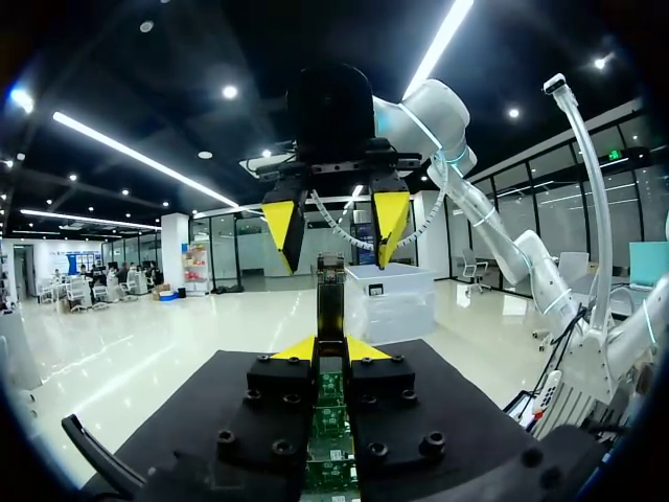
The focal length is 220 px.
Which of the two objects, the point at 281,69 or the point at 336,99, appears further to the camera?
the point at 281,69

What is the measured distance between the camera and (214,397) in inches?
14.32

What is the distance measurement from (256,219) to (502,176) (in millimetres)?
5879

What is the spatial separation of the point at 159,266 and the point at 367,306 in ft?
19.855

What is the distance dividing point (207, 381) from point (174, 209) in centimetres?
644.3

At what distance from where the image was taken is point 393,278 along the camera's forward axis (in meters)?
2.316

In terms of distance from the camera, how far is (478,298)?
11.896 feet

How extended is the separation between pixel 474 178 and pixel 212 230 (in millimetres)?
6656

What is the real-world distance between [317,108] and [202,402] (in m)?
0.557

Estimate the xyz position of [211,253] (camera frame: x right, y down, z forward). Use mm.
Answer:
(-3304, -28, 5178)

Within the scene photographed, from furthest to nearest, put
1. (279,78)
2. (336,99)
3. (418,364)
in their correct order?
(279,78)
(418,364)
(336,99)

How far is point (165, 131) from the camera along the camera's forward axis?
1856 millimetres

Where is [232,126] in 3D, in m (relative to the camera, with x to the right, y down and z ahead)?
(-1.332, -1.651, 2.247)

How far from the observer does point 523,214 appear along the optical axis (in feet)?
9.667

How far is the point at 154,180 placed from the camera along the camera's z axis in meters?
3.069

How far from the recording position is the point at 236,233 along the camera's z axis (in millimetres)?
5332

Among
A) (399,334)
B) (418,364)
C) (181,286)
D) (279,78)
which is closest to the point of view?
(418,364)

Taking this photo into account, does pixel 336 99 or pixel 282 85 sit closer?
pixel 336 99

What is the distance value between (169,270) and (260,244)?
9.057ft

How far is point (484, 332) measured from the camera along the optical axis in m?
2.169

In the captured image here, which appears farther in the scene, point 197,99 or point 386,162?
point 197,99

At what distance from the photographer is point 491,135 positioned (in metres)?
2.443

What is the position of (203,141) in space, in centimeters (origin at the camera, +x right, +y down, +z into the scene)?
(-189.2, -160.6, 241.0)
